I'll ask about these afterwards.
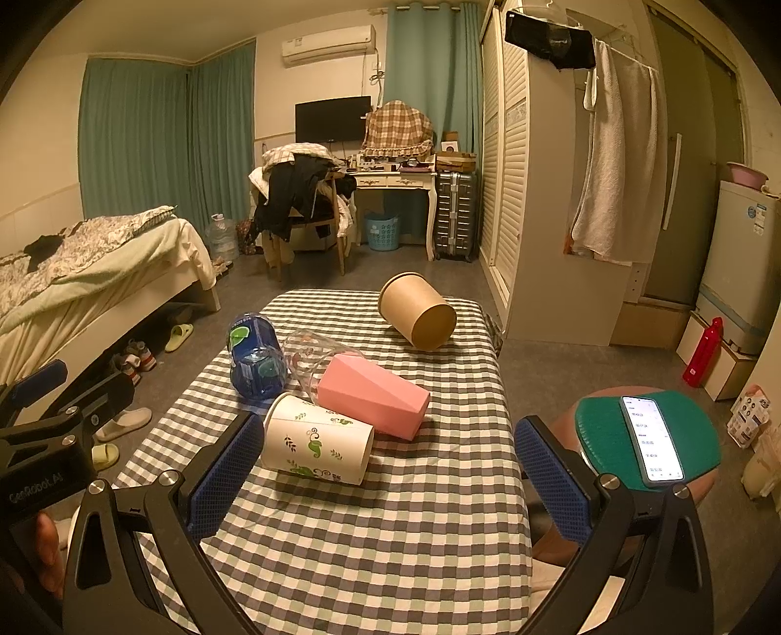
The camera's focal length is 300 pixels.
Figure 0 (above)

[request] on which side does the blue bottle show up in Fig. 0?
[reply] Left.
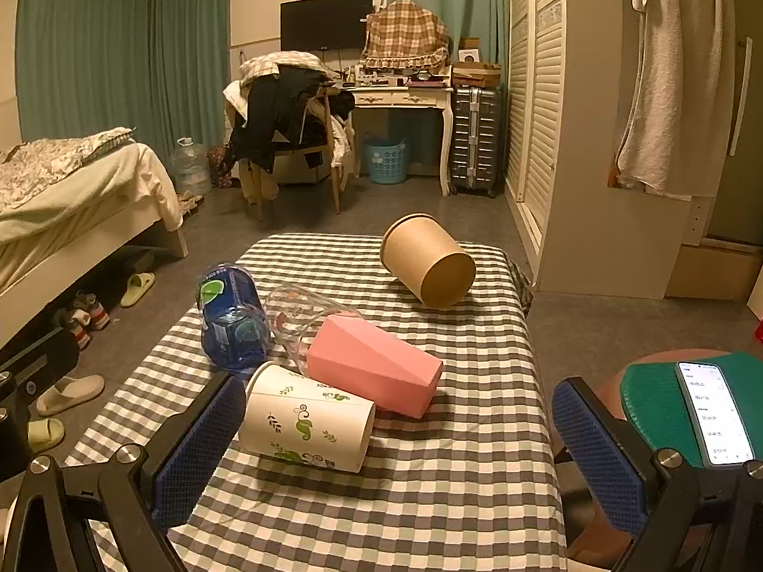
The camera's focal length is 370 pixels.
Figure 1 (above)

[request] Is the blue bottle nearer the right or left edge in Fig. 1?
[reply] Left.
